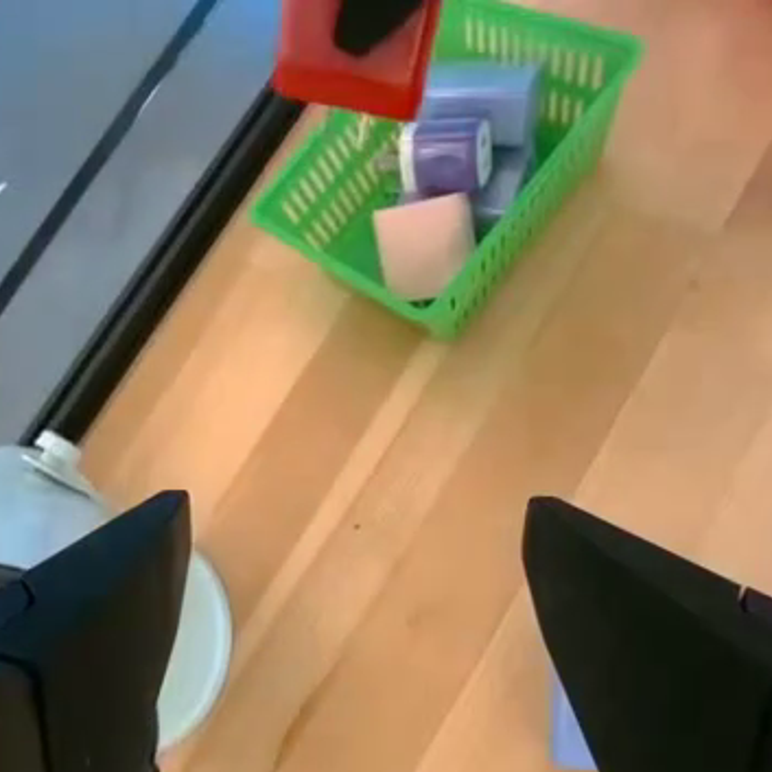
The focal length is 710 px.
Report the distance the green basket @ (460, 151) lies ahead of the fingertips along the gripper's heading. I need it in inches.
9.0 in
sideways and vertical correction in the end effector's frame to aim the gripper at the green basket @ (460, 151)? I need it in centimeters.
6.4 cm to the right; 5.2 cm up
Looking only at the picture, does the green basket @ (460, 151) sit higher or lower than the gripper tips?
higher
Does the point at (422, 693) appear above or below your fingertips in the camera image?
below
